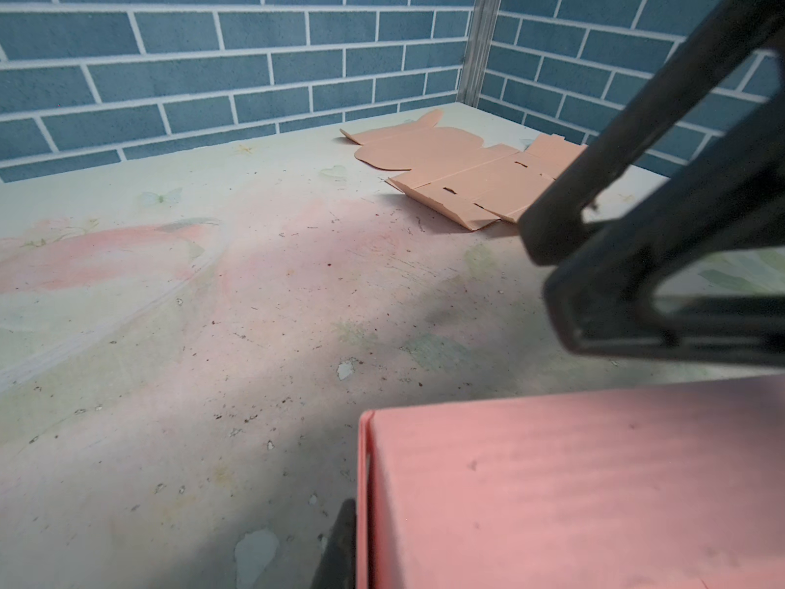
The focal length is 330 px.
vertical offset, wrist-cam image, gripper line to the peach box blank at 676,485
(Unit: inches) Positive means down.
-1.3
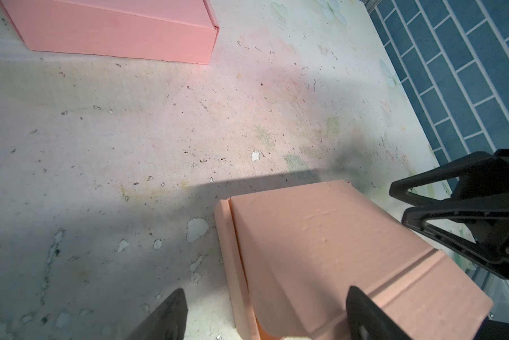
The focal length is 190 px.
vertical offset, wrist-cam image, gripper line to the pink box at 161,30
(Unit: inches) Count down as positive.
-5.1
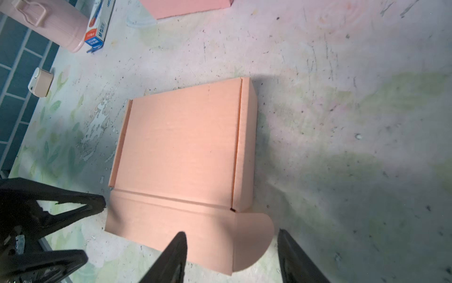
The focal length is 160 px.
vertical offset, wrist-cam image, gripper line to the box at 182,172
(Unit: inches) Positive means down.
-0.2
